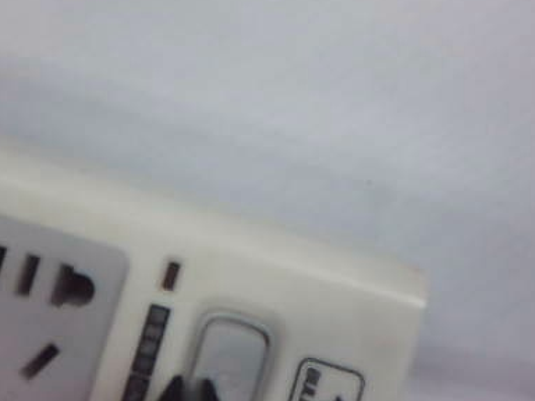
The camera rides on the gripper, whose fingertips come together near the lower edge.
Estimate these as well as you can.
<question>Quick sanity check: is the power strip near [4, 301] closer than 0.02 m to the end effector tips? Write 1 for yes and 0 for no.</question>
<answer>0</answer>
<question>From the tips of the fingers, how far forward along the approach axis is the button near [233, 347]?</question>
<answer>18 mm</answer>
